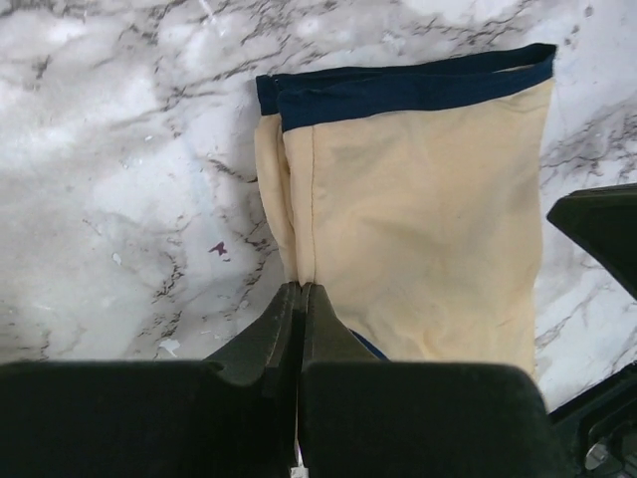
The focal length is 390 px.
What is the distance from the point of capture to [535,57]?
188 millimetres

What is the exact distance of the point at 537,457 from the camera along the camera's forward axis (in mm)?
29

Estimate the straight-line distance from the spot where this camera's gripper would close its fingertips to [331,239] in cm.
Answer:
2.6

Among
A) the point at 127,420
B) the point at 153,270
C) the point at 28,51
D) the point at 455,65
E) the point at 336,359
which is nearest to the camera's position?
the point at 127,420

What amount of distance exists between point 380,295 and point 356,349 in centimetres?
10.1

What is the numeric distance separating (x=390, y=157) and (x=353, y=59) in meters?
0.04

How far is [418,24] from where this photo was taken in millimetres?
168

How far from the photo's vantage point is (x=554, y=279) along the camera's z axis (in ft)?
0.84

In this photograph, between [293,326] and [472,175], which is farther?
[472,175]

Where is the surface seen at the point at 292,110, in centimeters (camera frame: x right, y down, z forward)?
(-1.1, -4.8, 13.9)

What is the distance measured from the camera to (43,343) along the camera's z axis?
5.75 inches

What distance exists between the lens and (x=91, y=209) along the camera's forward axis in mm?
140

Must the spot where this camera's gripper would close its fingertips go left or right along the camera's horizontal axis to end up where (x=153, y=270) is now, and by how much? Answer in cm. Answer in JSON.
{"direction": "left", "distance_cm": 6.0}

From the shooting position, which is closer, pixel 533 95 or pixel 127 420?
pixel 127 420

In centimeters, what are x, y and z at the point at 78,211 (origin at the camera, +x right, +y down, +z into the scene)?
(-8.7, -1.2, 13.8)

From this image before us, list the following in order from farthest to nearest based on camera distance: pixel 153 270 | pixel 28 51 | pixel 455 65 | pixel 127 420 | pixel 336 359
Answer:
1. pixel 455 65
2. pixel 153 270
3. pixel 28 51
4. pixel 336 359
5. pixel 127 420

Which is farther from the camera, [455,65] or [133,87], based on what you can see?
[455,65]

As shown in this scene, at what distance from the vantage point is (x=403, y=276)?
7.39 inches

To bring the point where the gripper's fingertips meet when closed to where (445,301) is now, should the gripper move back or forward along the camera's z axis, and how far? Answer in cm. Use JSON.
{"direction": "forward", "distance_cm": 5.7}

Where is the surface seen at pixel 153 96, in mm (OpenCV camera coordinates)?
(-60, -52, 137)

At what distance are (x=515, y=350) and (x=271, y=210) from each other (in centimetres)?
19.0

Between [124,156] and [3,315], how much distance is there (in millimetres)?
71

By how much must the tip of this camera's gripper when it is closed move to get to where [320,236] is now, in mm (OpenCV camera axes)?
(6, -22, 7)

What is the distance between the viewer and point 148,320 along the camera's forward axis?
0.16 meters

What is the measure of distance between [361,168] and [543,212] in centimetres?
13.9

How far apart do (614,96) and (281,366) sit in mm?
264

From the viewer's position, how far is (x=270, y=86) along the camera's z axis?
14.7cm
